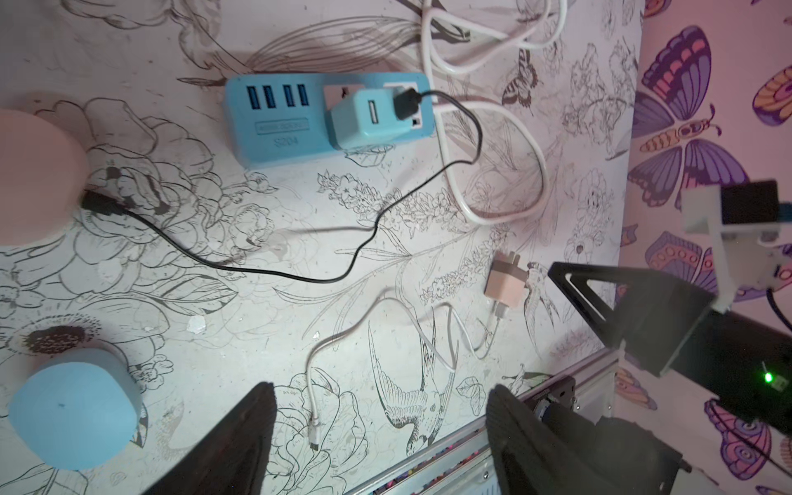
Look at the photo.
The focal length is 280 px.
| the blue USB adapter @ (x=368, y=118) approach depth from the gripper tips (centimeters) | 11.0 |
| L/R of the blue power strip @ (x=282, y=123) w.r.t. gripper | left |
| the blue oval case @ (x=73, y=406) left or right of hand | left |
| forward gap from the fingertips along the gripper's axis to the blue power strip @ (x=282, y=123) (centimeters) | 12.9 |
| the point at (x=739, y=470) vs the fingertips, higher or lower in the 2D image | lower |
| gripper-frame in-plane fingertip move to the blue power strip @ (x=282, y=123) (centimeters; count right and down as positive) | (-6.4, -7.1) |
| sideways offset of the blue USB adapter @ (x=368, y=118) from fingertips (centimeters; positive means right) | -0.8 |
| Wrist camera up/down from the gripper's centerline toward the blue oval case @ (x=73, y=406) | down |
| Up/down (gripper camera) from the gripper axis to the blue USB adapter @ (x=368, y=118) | up |
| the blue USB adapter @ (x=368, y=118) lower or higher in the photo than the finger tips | higher |
